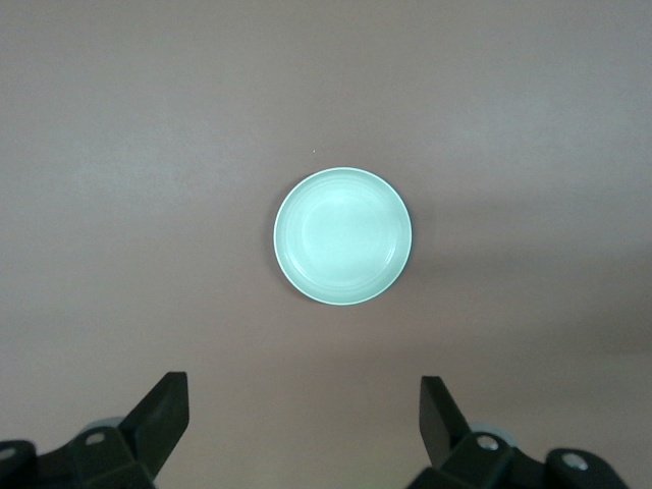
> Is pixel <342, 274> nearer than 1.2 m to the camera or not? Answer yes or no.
Yes.
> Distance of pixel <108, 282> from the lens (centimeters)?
~54.5 cm.
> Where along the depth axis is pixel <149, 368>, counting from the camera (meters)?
~0.571 m.
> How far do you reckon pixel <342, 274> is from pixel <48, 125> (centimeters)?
~43.3 cm.
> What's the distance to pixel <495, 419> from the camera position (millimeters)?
~597 mm.
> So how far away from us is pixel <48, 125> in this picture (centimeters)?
~51.3 cm.
